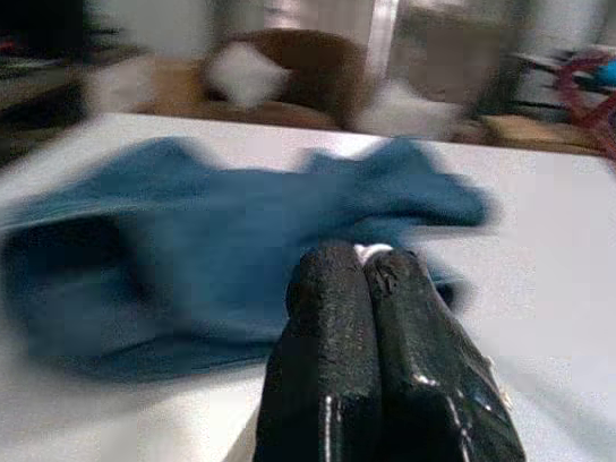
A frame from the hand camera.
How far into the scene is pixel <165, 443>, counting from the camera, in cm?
Along the camera's viewing axis, pixel <165, 443> is 23.3 cm out.
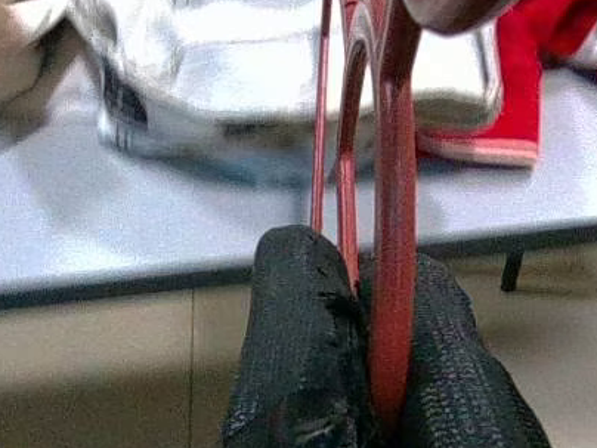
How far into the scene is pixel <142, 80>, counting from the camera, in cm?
Along the camera's viewing axis, pixel <142, 80> is 26.9 cm out.
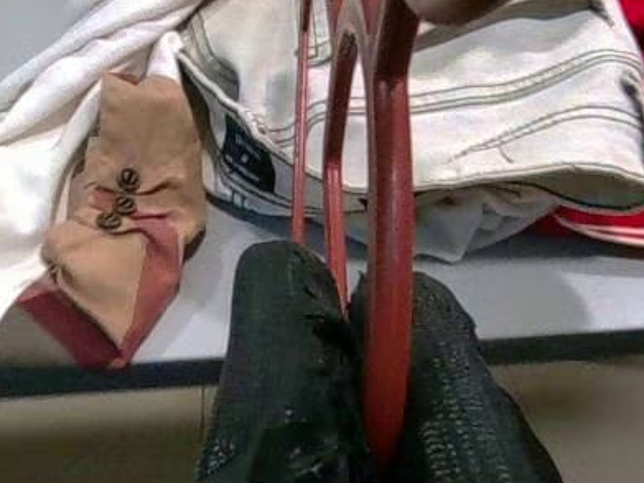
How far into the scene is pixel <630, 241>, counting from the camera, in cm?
Along the camera's viewing axis, pixel <630, 241> is 28.6 cm out.
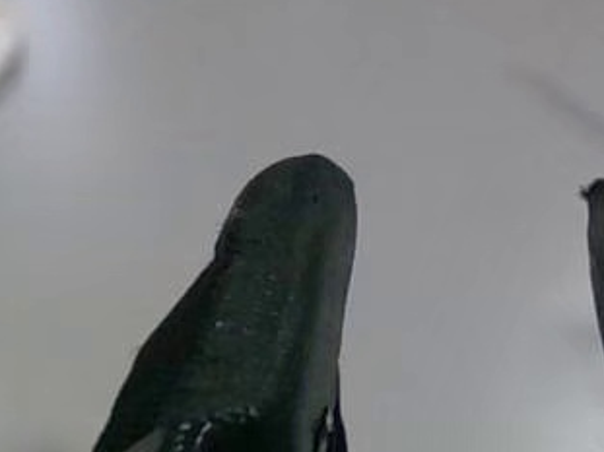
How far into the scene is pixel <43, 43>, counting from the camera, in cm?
Along the camera's viewing axis, pixel <43, 43> is 37.8 cm out.
